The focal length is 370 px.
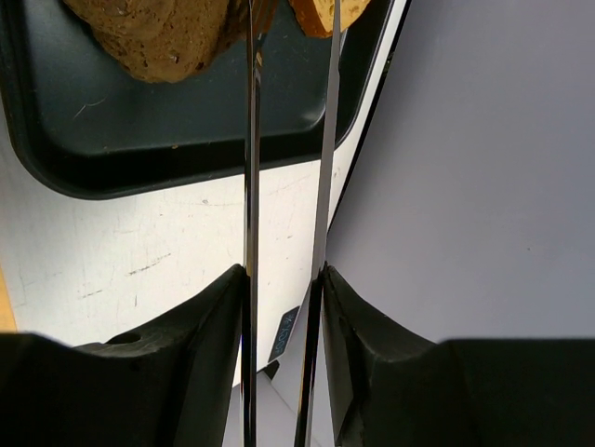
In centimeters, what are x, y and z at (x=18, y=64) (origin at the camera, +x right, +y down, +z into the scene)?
(-11.1, -6.5, 14.3)

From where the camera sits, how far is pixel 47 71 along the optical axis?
163mm

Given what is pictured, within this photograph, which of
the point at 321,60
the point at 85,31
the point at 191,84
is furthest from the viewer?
the point at 321,60

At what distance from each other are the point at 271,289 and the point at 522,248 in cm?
25.8

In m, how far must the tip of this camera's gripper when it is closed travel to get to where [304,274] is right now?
0.317

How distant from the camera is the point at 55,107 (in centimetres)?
17.3

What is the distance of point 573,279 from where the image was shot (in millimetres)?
290

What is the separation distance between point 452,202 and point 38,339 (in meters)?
0.368

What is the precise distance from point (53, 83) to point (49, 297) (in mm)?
134

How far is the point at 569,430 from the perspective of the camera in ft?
0.096

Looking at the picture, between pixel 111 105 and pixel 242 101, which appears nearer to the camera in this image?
pixel 111 105

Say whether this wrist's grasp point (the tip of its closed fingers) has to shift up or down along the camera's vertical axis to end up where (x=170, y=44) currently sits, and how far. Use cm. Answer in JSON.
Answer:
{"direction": "up", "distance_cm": 8.9}

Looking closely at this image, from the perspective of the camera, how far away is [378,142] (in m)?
0.401

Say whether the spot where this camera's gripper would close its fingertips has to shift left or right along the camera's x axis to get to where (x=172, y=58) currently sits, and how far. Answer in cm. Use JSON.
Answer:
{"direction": "left", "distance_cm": 4.5}

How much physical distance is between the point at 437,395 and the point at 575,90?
0.323 meters

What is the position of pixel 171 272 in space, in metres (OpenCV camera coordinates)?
(-0.102, 0.035, 0.294)

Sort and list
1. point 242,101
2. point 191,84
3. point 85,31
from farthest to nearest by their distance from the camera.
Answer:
point 242,101
point 191,84
point 85,31

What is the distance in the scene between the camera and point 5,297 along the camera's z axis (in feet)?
0.680

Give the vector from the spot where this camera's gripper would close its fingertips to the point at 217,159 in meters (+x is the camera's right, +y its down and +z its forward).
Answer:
(-0.047, -0.063, 0.092)

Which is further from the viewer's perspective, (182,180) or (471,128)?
(471,128)

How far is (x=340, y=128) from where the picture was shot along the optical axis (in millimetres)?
308

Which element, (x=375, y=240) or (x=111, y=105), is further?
(x=375, y=240)

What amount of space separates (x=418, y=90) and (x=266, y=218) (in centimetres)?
19.7

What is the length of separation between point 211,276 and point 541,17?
0.339m

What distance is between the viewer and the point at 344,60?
28.8 centimetres

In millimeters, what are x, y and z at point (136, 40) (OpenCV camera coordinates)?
(-60, -70, 135)

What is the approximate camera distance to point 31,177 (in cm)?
18.3
